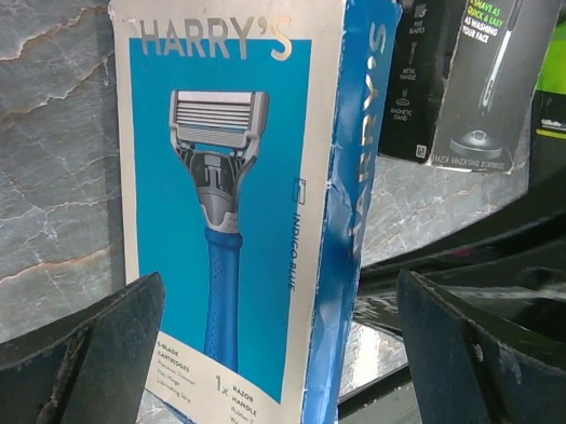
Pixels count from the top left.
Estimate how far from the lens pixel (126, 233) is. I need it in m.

About 0.201 m

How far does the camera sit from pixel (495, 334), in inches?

About 3.4 in

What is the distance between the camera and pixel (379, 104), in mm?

About 128 mm

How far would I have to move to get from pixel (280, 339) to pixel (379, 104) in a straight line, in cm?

About 8.5 cm

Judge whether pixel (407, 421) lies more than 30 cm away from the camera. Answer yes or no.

Yes

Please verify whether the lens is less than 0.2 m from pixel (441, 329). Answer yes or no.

Yes

